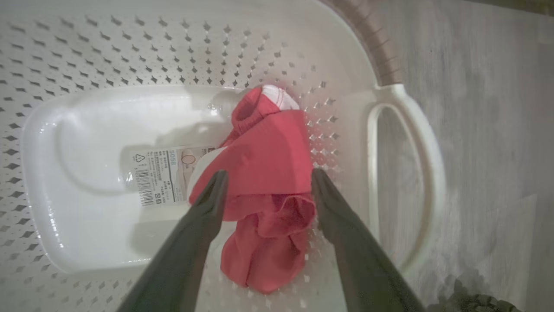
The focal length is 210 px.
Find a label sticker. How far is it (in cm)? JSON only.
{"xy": [162, 165], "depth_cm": 23.7}
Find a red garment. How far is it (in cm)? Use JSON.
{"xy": [264, 158], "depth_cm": 16.6}
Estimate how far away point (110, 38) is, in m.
0.130
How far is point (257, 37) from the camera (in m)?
0.135
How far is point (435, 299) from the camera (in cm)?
39.4
